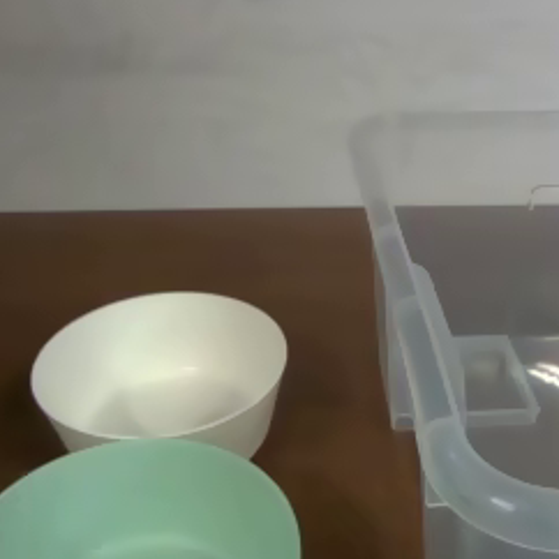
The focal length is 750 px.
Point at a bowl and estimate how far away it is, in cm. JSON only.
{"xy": [162, 368], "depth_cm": 40.4}
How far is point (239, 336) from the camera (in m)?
0.39
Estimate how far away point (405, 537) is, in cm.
32.0
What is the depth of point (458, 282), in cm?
42.2
